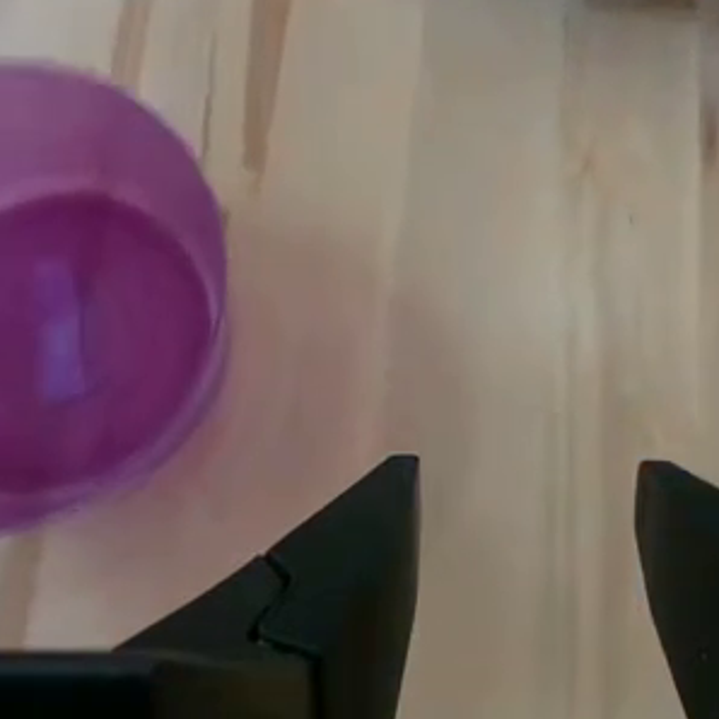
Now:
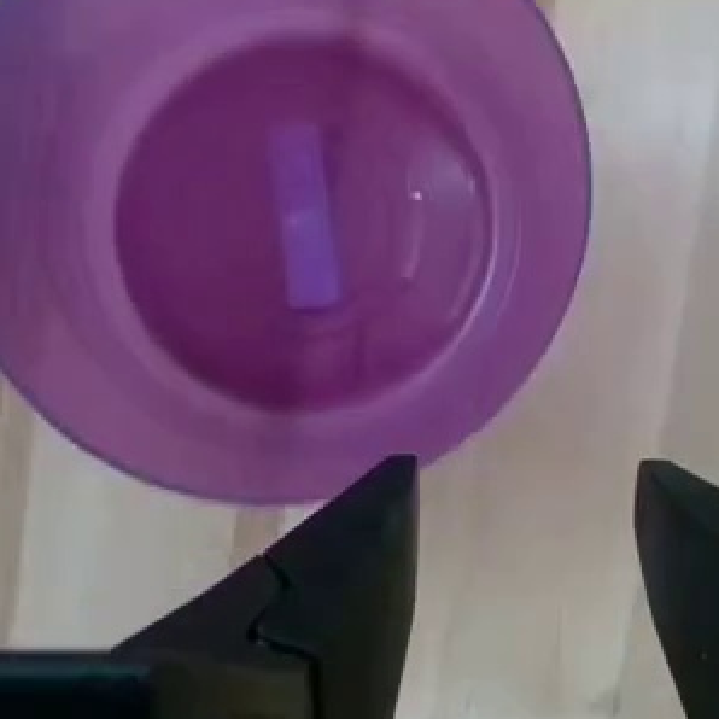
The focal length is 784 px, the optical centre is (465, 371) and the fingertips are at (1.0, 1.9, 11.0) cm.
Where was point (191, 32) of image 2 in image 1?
out of view
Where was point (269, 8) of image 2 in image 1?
[37, 173]
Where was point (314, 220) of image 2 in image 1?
[67, 330]
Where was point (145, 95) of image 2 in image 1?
out of view
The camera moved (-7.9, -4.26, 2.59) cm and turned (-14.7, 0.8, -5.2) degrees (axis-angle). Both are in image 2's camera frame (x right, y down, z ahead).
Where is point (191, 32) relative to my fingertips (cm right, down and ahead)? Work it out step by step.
Match in image 1: out of view, so can't triangulate
Depth by eye ≈ 18.1 cm
Right of the camera = (x − centre x) × depth ÷ focal length = (191 − 465) × 18.1 ÷ 784 = -6.3 cm
Down from the camera = (y − centre y) × depth ÷ focal length = (32 − 371) × 18.1 ÷ 784 = -7.8 cm
Offset = (right, down, depth) − fingertips = (-6.3, -7.8, 18.1) − (1.0, 1.9, 11.0) = (-7.3, -9.7, 7.1) cm
Between the fingers? no
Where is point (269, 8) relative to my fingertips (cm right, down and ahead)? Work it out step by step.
Match in image 1: (37, 173)
Lens distortion: small
With the camera's turn undone = (37, 173) rotated by (14.7, -0.8, 5.2) degrees = (4, -110)
Disparity in x = 4 − 269 = -265 px
Pixels from centre = 4 − 465 = -461 px
Depth = (focal length × move right − pixels from centre × move ahead) ÷ disparity = (784 × (-7.9) − (-461) × 2.59) ÷ (-265) = (-6193.6 − (-1193.99)) ÷ (-265) = -4999.61 ÷ (-265) = 18.9 cm
Right of the camera = (x − centre x) × depth ÷ focal length = (269 − 465) × 18.9 ÷ 784 = -4.7 cm
Down from the camera = (y − centre y) × depth ÷ focal length = (8 − 371) × 18.9 ÷ 784 = -8.8 cm
Offset = (right, down, depth) − fingertips = (-4.7, -8.8, 18.9) − (1.0, 1.9, 11.0) = (-5.7, -10.7, 7.9) cm
Between the fingers? no
